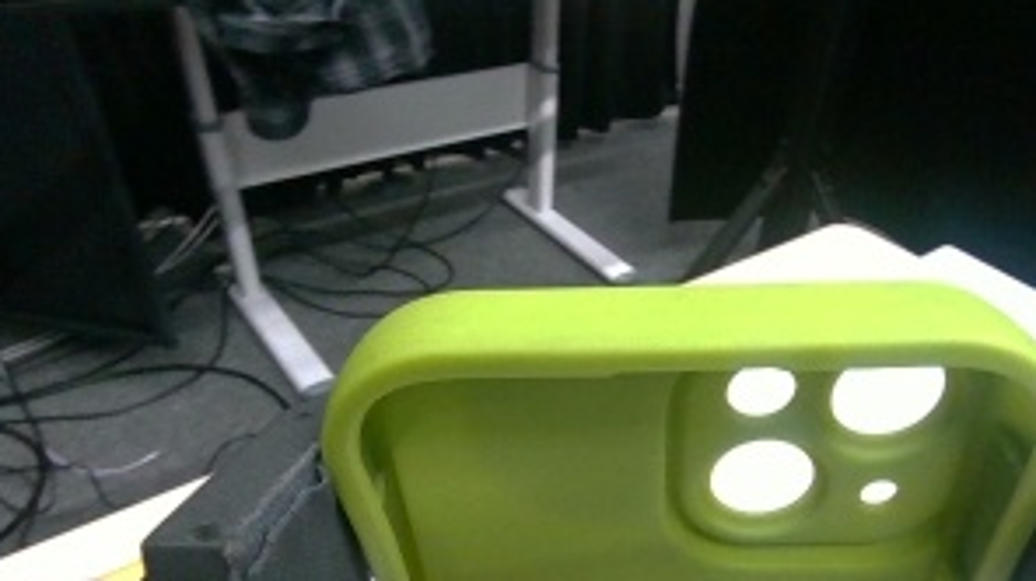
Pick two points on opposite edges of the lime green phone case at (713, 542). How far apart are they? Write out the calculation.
Physical size: about 7.1 cm
Edges: (362, 542), (1027, 542)
Apparent size = 1027 - 362 = 665 px
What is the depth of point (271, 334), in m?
1.53
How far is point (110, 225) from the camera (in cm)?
123.7
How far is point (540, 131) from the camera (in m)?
1.87
